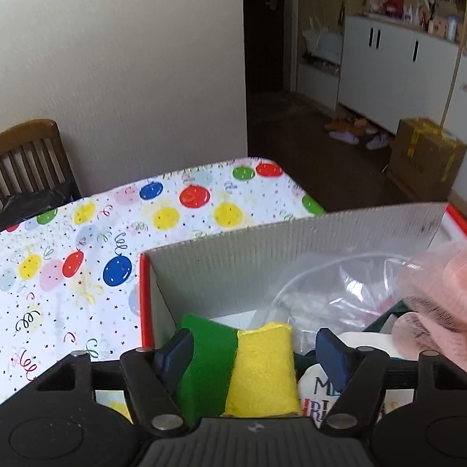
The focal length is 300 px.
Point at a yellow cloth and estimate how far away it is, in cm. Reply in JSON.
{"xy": [263, 388], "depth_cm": 16.1}
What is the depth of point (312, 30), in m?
2.094
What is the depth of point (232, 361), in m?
0.200
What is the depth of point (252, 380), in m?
0.167
